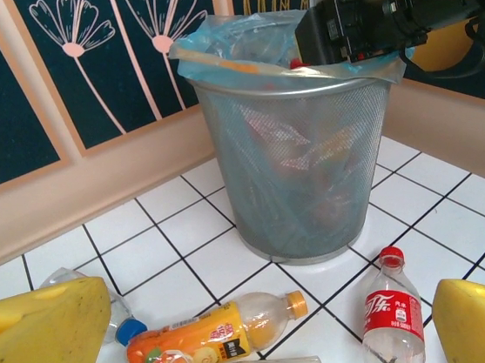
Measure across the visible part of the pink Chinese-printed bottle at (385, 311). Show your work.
Physical size ≈ 5.9 cm
Endpoints: (365, 311), (421, 311)
Apparent size = 421 − 365 = 56 px
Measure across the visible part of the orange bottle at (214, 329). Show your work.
Physical size ≈ 5.2 cm
Endpoints: (209, 313), (226, 360)
Apparent size = √((226 − 209)² + (360 − 313)²) = 50 px
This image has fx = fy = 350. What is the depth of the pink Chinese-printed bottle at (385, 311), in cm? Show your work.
Distance = focal length × physical size ÷ apparent size = 350 × 5.9 ÷ 56 = 36.9 cm
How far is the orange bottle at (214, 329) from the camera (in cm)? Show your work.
Distance = focal length × physical size ÷ apparent size = 350 × 5.2 ÷ 50 = 36.4 cm
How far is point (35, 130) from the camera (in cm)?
54.6
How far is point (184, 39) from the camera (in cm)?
41.5
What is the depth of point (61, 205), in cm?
62.1
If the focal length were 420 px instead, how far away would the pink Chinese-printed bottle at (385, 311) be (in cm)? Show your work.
Distance = focal length × physical size ÷ apparent size = 420 × 5.9 ÷ 56 = 44.2 cm
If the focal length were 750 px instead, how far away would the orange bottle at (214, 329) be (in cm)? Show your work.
Distance = focal length × physical size ÷ apparent size = 750 × 5.2 ÷ 50 = 78.0 cm
